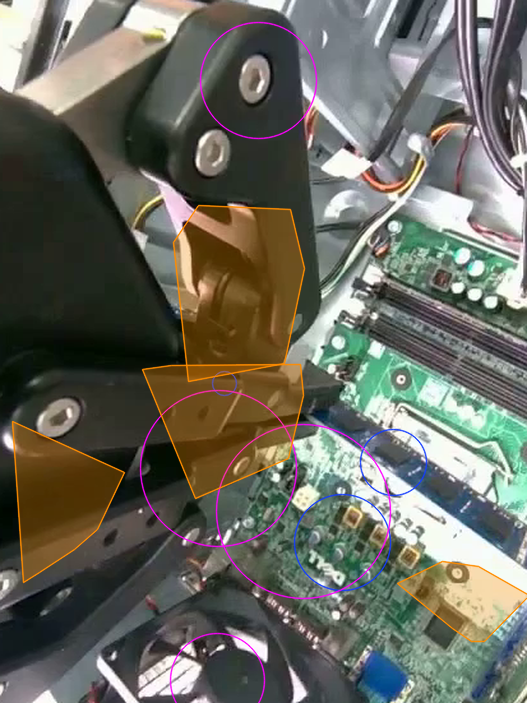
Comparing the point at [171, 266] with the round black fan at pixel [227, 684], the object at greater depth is the point at [171, 266].
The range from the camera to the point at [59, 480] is 7.8 cm.
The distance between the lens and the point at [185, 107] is 6.8 cm.
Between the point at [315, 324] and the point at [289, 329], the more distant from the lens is the point at [315, 324].
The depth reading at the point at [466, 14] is 18.8 cm.
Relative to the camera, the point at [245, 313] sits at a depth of 11.0 cm.
